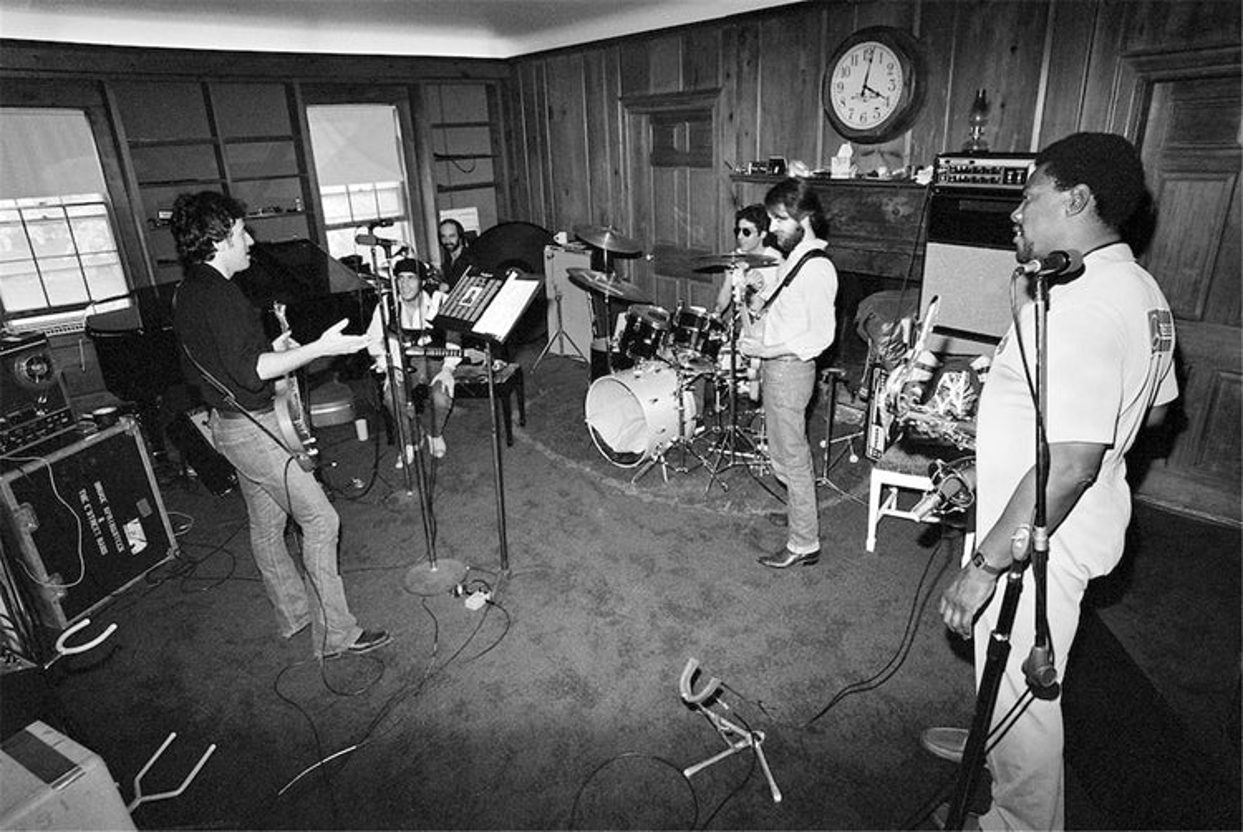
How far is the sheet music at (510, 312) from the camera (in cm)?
304.3
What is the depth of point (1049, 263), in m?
1.45
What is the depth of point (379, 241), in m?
3.17
